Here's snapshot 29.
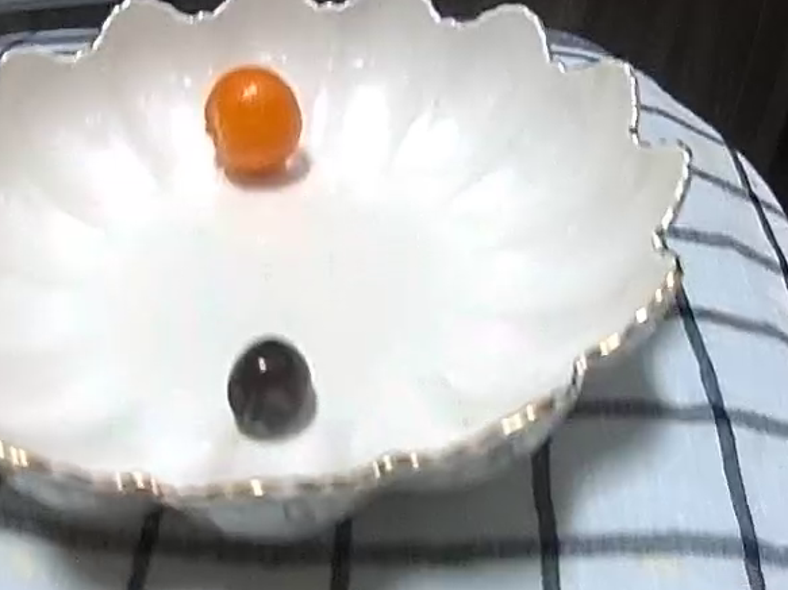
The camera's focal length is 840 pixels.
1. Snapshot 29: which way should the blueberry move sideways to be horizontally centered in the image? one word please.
right
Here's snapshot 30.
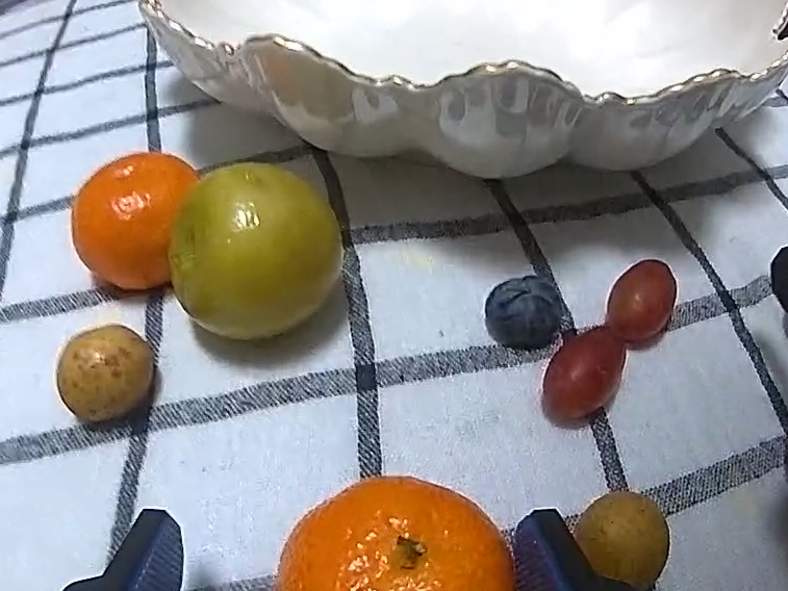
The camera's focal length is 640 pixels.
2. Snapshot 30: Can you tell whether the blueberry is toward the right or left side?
right
